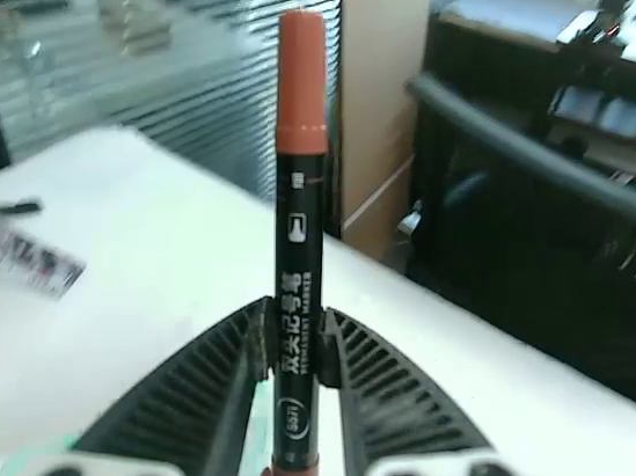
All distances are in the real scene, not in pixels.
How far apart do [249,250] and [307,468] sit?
46.5 cm

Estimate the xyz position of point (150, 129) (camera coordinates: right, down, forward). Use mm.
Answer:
(-297, -193, 921)

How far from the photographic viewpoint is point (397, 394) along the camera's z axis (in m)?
0.10

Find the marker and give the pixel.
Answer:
(297, 219)

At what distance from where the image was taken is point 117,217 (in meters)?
0.62

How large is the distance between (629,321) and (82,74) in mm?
800

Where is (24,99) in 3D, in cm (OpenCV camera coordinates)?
(-40.3, -19.1, 71.7)

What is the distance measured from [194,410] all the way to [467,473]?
0.153 ft

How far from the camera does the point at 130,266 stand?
562 mm

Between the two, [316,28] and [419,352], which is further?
[419,352]

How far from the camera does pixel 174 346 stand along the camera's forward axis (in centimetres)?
49.6

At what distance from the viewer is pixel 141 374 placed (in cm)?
46.9

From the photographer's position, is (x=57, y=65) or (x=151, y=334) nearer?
(x=151, y=334)

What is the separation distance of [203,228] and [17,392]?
0.25 meters

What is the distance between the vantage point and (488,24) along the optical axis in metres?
1.44

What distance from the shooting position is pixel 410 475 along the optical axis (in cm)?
7.7

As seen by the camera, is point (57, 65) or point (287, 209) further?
point (57, 65)

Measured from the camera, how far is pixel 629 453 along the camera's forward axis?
472 mm
